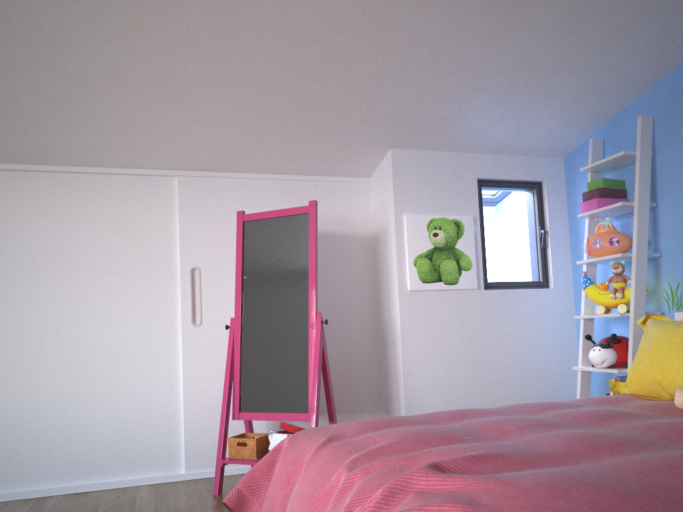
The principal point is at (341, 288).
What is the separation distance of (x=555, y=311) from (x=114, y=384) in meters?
2.66

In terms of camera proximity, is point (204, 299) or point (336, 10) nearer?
point (336, 10)

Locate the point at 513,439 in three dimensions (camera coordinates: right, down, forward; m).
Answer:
(0.50, 0.44, 1.71)

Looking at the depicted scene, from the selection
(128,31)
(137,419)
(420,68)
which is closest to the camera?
(128,31)

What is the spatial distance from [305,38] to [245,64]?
0.99 feet

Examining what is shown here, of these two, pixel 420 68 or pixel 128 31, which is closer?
pixel 128 31

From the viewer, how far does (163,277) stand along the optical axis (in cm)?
337

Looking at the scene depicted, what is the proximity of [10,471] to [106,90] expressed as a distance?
78.5 inches

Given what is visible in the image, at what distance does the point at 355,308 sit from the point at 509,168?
1.30 m

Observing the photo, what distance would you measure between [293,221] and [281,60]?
0.85 m

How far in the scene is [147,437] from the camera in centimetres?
328

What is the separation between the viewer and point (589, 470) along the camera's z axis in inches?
50.4

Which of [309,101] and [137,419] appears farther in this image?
[137,419]

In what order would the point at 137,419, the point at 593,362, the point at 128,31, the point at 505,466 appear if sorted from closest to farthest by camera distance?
the point at 505,466 < the point at 128,31 < the point at 593,362 < the point at 137,419

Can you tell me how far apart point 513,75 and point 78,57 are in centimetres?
199

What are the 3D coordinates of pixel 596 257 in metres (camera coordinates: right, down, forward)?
(1.46, -0.18, 3.39)

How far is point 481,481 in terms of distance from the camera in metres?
1.23

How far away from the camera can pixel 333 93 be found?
2.88m

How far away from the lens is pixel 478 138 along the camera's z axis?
11.3 feet

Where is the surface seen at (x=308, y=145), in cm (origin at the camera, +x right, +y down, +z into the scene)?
(-19, -80, 332)

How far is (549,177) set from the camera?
3.78m

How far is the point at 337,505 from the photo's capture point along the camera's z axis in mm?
1464

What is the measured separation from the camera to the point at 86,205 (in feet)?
10.8
